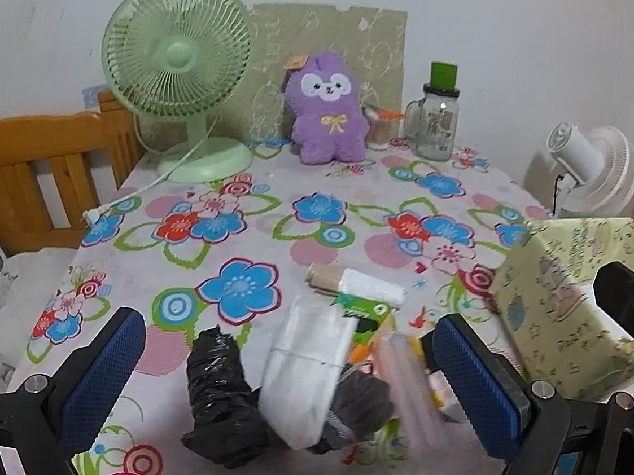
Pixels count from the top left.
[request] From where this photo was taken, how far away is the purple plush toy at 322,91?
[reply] 59 centimetres
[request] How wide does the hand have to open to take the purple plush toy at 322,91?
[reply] 12 centimetres
